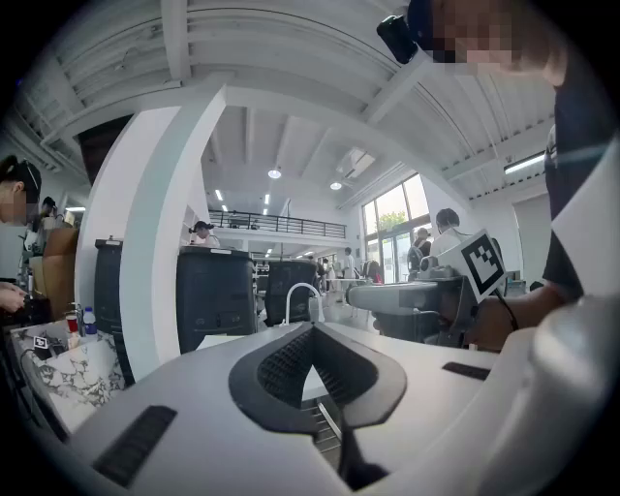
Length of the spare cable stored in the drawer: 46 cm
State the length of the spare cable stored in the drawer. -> 46 cm
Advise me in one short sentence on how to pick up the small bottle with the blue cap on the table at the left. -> Grip it gently around the middle and keep it upright as you lift it.
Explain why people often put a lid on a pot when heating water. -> A lid traps heat and steam, so the water boils sooner.
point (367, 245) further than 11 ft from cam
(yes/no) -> Yes.
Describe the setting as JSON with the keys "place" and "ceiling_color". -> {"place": "large indoor workspace", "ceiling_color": "white"}
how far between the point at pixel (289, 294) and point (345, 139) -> Roughly 17.3 ft.
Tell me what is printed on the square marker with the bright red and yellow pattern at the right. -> It's actually black and white, with a blocky pattern.
